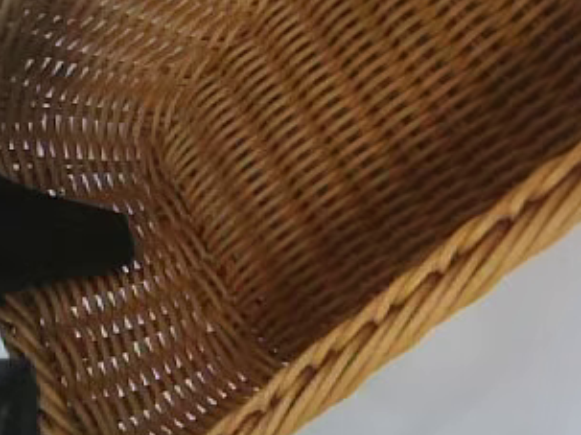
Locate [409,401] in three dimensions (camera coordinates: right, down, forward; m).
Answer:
(0.040, 0.062, 0.334)

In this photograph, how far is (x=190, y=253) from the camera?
371mm

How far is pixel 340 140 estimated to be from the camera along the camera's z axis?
1.138ft

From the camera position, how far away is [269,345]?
361 mm

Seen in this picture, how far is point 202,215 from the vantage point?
38.0 centimetres

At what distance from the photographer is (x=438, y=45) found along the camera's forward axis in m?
0.321

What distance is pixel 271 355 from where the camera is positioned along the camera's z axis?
354 mm

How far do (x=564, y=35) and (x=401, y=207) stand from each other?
80 millimetres

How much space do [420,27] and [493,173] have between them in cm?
5.8

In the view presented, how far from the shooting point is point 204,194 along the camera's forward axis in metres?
0.381

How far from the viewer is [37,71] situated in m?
0.346

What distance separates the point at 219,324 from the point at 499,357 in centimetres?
10.4

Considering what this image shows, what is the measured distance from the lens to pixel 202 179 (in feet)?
1.253

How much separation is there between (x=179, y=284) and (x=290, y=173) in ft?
0.186

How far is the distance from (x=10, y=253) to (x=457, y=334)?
0.469 ft

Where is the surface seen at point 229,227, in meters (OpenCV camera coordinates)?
(-0.023, 0.004, 0.376)

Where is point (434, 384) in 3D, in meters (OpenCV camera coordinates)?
(0.048, 0.056, 0.327)

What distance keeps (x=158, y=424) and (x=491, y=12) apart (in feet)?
0.551
